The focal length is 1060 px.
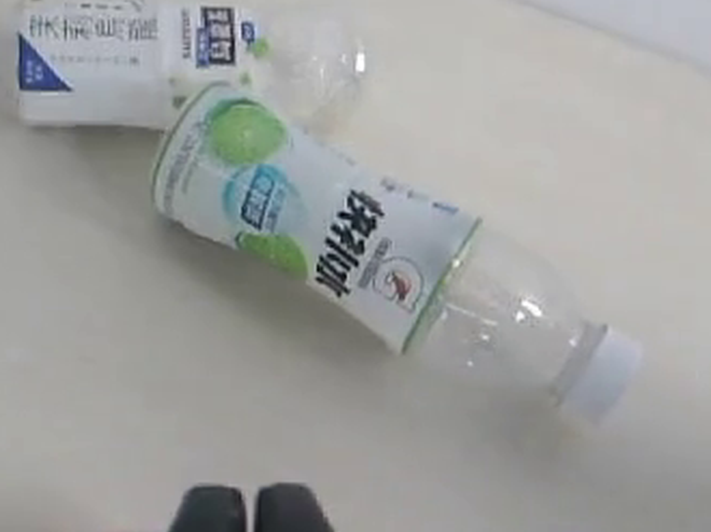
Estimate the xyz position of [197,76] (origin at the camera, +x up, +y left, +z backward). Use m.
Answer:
(0.090, 0.075, -0.497)

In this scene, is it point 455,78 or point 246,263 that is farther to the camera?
point 455,78

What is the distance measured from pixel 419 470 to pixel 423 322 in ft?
0.228

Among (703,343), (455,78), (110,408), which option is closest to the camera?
(110,408)

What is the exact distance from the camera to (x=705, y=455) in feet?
1.628

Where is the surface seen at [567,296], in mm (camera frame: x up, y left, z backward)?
(-13, -92, -475)

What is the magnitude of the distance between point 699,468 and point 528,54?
26.0 centimetres

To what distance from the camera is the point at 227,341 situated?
0.476 metres

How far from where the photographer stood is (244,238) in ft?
1.495

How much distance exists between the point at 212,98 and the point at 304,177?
0.201 ft

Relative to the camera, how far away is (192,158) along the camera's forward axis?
45.3 cm

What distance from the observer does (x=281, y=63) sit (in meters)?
0.505

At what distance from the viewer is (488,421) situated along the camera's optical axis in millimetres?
482

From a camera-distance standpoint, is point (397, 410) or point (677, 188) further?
point (677, 188)

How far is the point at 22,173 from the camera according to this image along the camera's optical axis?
1.660ft

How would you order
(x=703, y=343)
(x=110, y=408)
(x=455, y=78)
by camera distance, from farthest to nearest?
(x=455, y=78), (x=703, y=343), (x=110, y=408)

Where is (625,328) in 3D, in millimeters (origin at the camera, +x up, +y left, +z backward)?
(-30, -129, -528)

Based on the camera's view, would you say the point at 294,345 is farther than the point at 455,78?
No

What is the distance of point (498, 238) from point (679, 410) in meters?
0.121

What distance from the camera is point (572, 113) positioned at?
2.005 feet

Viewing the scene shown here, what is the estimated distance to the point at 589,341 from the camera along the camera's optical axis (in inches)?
18.15

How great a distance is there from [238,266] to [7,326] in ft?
0.364

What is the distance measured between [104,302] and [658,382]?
0.260m
